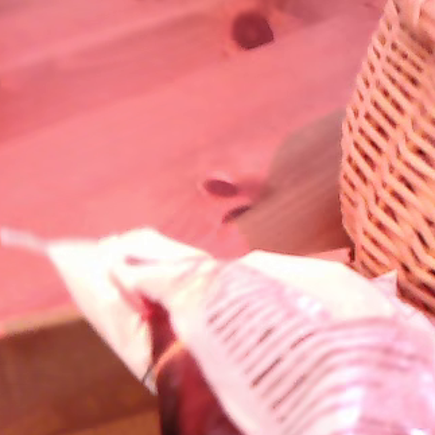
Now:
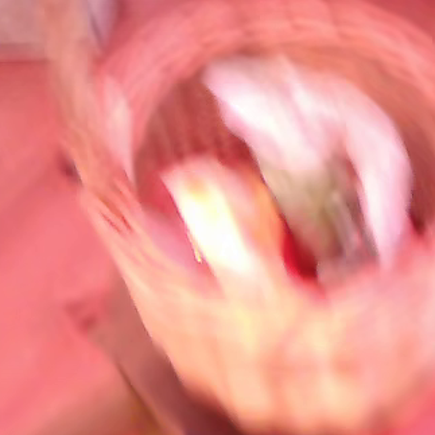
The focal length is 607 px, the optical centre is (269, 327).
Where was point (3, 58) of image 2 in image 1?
out of view
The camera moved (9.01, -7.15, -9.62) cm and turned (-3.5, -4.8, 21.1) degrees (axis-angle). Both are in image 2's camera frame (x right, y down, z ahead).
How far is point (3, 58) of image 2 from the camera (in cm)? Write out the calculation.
Match in image 1: out of view, so can't triangulate
Estimated depth ≈ 54.6 cm
